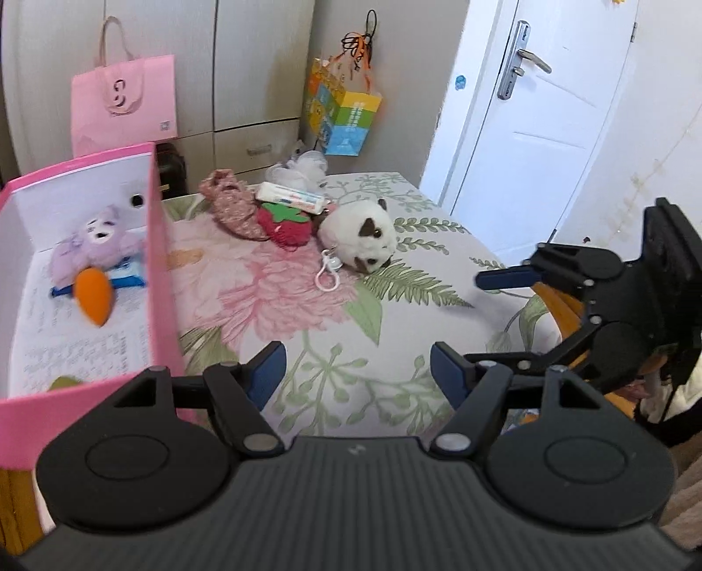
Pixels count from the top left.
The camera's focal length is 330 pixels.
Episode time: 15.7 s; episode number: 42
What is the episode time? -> 15.7 s
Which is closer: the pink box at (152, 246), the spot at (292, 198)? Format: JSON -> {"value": "pink box"}
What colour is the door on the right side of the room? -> White
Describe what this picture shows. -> A black gripper faces a table with a floral cloth, holding a pink-edged box and some soft toys, with cupboards and a door behind.
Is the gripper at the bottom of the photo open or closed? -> Open
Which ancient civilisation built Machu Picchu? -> Machu Picchu was built by the Inca.
